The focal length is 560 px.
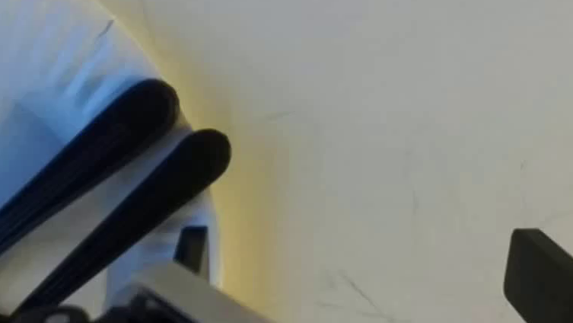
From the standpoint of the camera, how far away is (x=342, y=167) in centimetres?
20.2

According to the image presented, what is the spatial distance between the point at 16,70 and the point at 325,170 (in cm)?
11.1

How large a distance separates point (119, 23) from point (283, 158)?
0.072 meters

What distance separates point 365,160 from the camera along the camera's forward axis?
0.665ft

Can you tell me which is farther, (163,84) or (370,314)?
(370,314)

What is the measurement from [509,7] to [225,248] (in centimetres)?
13.0

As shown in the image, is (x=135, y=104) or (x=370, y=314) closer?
(x=135, y=104)

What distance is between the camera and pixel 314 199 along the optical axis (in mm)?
204

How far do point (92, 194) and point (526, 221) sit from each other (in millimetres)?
159

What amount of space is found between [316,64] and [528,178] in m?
0.089

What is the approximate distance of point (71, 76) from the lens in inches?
7.18

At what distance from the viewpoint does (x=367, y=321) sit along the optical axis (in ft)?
0.709

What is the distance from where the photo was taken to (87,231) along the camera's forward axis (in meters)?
0.198

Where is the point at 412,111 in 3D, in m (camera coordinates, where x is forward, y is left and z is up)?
(0.200, -0.044, 0.018)

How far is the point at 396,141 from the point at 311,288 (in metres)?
0.063

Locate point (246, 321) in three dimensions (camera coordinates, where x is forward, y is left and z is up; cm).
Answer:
(9.9, 0.7, -2.8)

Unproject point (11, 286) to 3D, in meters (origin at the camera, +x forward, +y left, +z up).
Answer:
(0.198, 0.101, -0.046)

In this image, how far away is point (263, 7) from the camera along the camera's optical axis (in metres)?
0.188

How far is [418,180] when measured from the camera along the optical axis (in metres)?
0.206

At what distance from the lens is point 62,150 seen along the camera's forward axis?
0.181 meters
